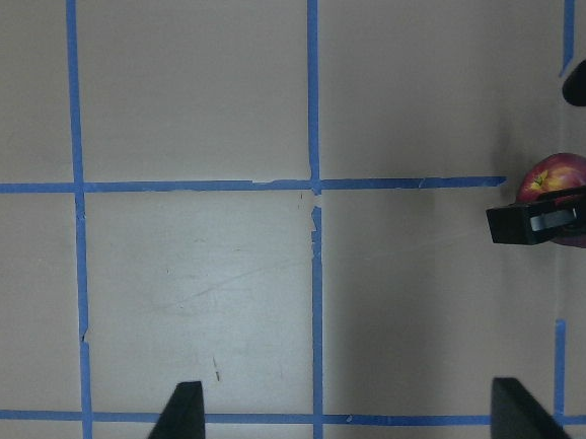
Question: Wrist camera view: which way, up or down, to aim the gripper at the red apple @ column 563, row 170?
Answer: up

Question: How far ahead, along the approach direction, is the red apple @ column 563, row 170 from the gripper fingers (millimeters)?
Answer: ~250 mm

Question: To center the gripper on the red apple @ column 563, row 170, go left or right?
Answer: right

